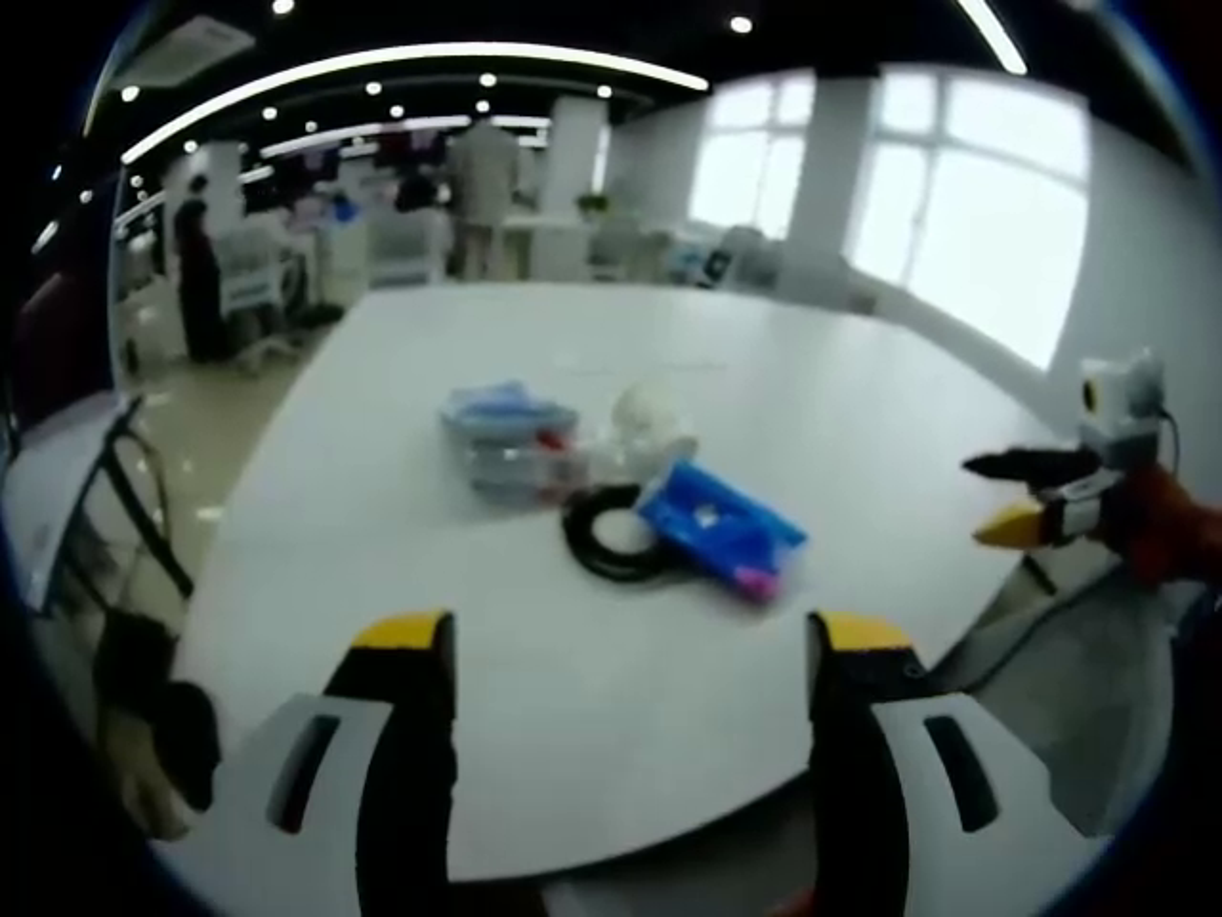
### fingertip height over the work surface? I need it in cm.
14.2 centimeters

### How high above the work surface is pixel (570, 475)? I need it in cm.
2.3 centimeters

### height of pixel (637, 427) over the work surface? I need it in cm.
3.6 centimeters

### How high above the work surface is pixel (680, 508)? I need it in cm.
3.2 centimeters

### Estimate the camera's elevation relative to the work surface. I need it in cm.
25.3 centimeters

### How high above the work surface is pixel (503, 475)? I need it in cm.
2.1 centimeters

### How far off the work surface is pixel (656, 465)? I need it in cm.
1.6 centimeters

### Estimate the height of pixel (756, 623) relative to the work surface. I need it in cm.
0.0 centimeters

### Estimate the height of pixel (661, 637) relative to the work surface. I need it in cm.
0.0 centimeters

